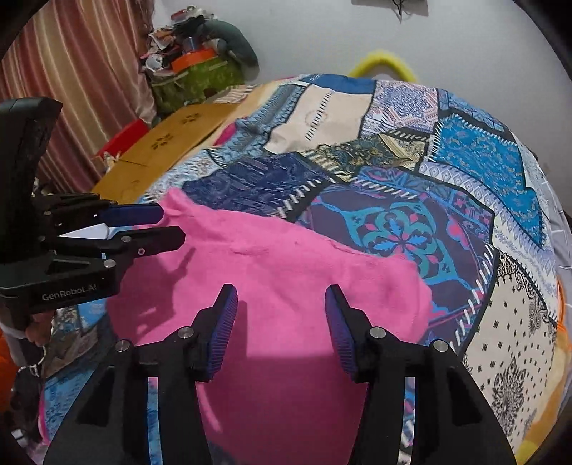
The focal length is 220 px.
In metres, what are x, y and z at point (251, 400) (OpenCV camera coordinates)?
(-0.015, 0.090, 0.097)

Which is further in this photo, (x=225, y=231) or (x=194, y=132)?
(x=194, y=132)

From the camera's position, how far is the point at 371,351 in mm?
67

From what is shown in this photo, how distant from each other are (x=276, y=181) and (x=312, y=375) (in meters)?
0.214

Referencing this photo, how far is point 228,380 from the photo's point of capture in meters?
0.104

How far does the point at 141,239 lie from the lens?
4.80 inches

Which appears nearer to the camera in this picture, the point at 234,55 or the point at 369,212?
the point at 369,212

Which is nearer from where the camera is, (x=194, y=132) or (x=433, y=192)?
(x=433, y=192)

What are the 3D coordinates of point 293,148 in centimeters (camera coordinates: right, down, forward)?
(2.7, -16.9, 39.7)

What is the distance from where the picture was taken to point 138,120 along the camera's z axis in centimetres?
76.1

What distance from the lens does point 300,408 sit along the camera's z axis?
0.090 meters

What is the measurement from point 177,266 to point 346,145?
32.5 centimetres

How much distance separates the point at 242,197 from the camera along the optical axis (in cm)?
25.6

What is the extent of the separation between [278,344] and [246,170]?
247 mm

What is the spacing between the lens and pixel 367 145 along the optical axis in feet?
1.104

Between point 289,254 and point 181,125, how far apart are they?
27.06 inches

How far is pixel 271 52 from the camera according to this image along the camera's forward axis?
42.66 inches

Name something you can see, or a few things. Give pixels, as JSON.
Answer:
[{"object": "striped curtain", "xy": [78, 78]}]
